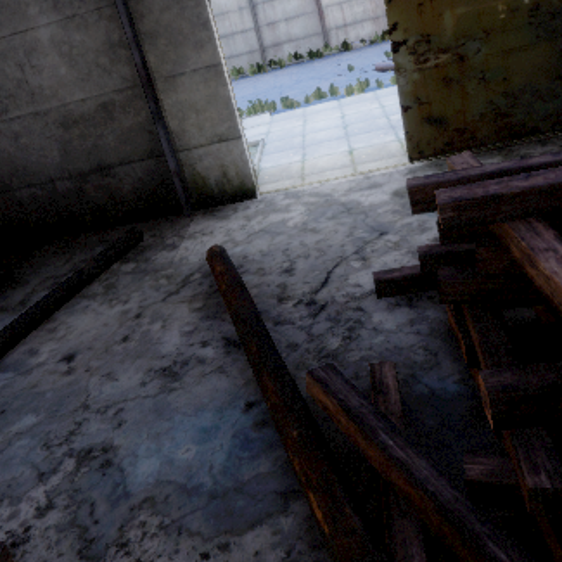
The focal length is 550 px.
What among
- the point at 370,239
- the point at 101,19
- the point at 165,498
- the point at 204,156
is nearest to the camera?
the point at 165,498

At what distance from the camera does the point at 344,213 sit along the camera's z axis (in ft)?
28.4

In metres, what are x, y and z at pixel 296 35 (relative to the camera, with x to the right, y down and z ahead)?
(0.67, -11.15, 24.02)

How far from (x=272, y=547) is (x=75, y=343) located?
4082mm

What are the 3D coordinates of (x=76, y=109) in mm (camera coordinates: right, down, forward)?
(-3673, -3093, 9353)

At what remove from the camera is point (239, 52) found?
24.4 m

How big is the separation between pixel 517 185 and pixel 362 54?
19780 mm

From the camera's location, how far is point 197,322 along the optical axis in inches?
270

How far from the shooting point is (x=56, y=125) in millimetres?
9512

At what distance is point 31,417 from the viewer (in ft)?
19.5

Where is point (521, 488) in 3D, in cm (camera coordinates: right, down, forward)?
(139, 119, 356)

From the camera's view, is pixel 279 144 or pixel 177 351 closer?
pixel 177 351

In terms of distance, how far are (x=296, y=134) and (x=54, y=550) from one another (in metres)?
11.1

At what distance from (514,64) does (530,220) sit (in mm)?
6249

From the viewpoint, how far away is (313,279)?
714 cm

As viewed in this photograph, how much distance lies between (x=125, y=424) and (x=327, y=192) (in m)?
5.50

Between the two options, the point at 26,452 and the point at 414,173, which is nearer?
the point at 26,452

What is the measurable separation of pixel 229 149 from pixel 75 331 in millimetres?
4217

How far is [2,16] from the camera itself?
8565 mm

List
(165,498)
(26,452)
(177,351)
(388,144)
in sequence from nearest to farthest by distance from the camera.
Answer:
(165,498) → (26,452) → (177,351) → (388,144)

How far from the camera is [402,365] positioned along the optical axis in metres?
5.43

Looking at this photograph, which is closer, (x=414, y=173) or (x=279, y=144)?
(x=414, y=173)

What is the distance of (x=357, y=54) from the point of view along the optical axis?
22.0m
